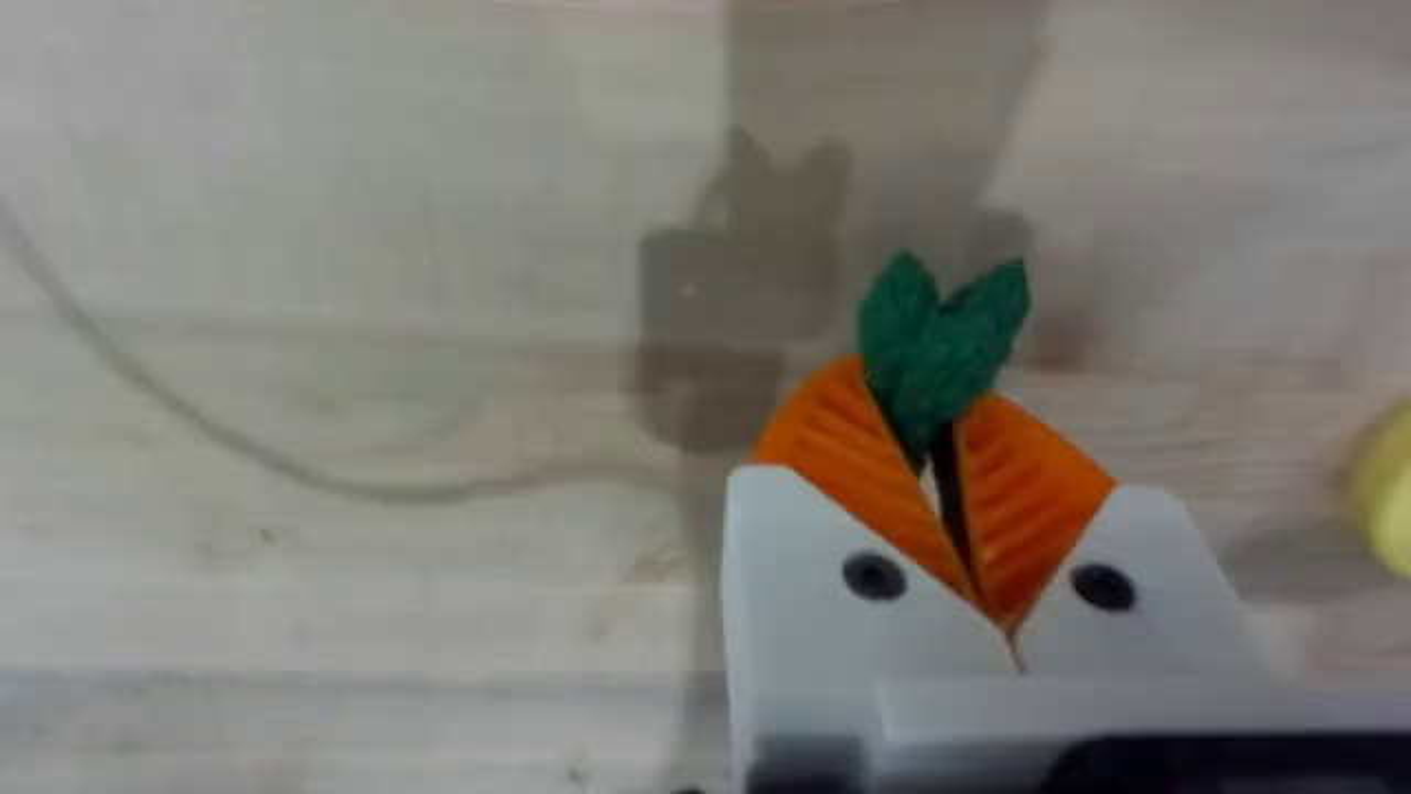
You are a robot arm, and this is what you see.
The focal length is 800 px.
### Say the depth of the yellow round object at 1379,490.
0.273 m

